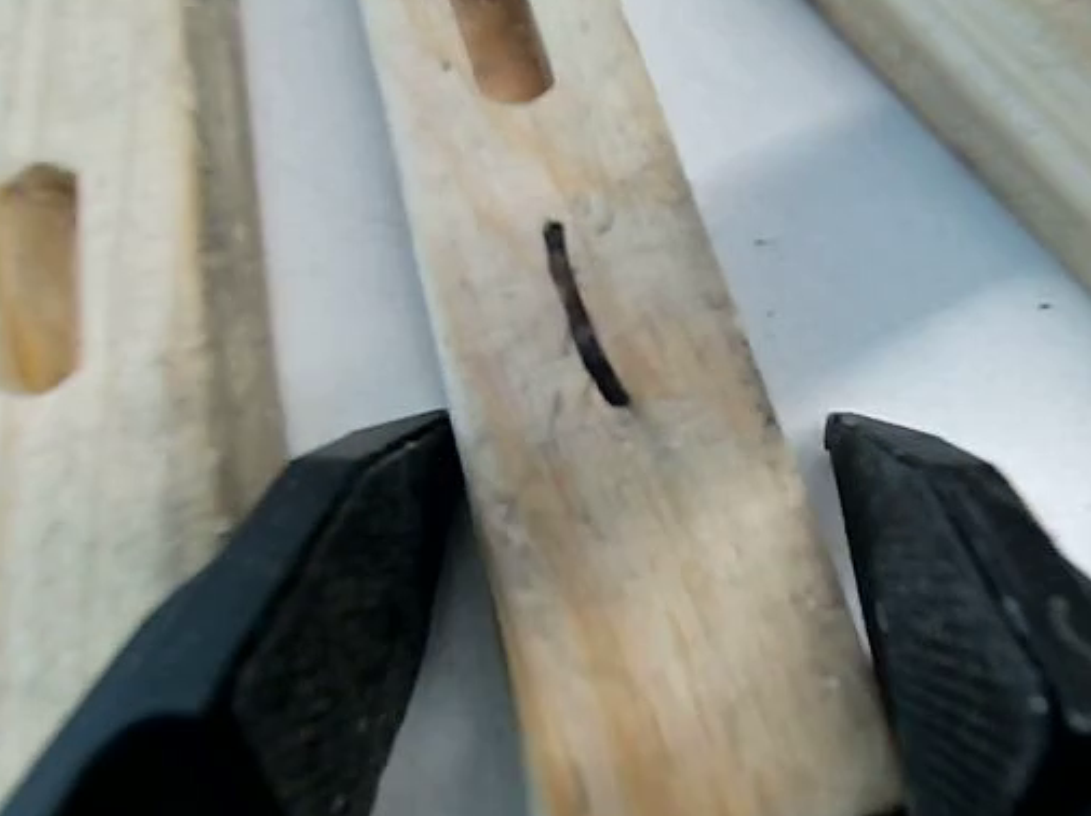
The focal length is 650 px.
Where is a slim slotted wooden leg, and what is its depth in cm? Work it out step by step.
Location: (549, 232)
Edges: (438, 347), (723, 285)
Apparent size = √((723 - 438)² + (347 - 285)²) = 292 px
Real size ≈ 3.8 cm
Depth = focal length × real size / apparent size = 650 × 3.8 / 292 = 8.5 cm
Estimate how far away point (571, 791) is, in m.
0.069
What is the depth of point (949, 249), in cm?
10.9
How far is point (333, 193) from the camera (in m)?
0.111
